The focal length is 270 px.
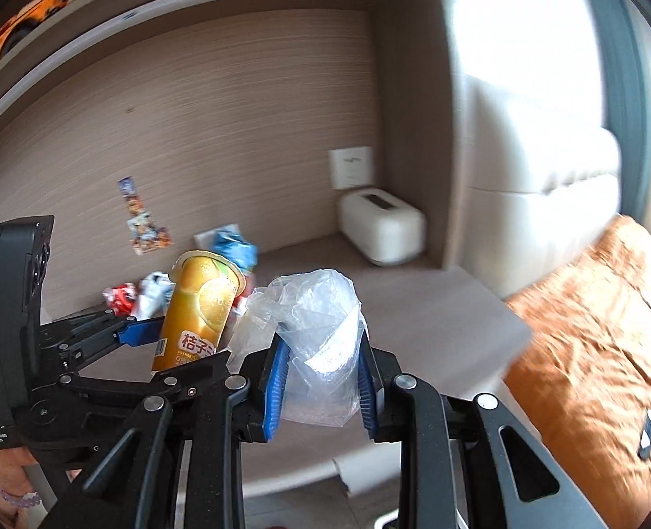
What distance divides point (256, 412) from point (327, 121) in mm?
519

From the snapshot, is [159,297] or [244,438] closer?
[244,438]

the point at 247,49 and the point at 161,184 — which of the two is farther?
the point at 161,184

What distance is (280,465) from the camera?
21.9 centimetres

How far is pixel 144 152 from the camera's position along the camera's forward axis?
38.0 centimetres

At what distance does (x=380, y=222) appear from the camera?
0.44m

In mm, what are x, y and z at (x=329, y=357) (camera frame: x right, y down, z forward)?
(2, 36, 102)

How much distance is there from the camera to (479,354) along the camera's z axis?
304 millimetres

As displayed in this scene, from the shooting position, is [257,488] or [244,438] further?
[257,488]

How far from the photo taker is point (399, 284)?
1.454ft

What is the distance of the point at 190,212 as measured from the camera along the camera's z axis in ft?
1.55

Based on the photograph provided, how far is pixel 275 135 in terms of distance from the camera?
459 millimetres

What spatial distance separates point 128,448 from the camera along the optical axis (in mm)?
45

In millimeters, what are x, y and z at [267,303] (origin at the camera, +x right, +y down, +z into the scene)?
(-27, 18, 123)

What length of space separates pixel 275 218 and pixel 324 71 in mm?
315

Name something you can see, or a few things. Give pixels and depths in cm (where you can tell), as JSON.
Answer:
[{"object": "crumpled bag", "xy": [317, 329], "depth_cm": 10.9}, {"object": "bed", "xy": [587, 342]}, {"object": "toaster", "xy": [381, 232], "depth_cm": 44.7}]

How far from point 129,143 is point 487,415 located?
1.854 feet

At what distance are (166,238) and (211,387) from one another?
1.638 ft
